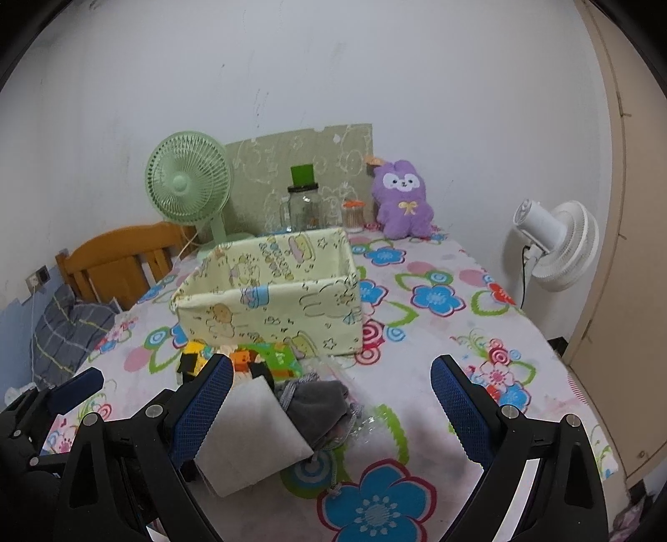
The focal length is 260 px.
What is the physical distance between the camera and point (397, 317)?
0.325 m

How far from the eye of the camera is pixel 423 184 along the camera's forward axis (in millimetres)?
573

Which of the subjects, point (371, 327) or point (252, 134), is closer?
point (371, 327)

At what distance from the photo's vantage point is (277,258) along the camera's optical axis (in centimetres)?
36.8

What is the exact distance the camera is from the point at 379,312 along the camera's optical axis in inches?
13.25

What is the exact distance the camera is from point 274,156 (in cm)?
62.2

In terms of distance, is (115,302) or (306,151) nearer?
(306,151)

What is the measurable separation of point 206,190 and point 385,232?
40.7 cm

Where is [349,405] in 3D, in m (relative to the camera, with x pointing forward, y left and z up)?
(0.181, -0.014, -0.091)

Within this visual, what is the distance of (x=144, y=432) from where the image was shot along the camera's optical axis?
2.06 inches

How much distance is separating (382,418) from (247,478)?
0.124 meters

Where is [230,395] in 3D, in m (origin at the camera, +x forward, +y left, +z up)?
(0.163, 0.073, -0.079)

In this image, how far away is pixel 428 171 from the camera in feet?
2.058

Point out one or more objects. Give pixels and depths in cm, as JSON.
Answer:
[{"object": "grey drawstring pouch", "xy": [317, 405], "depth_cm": 17.3}]

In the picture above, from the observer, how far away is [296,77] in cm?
50.7

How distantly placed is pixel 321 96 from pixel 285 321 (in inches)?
23.73

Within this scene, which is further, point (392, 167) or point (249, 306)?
point (392, 167)

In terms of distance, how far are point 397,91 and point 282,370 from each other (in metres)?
0.699
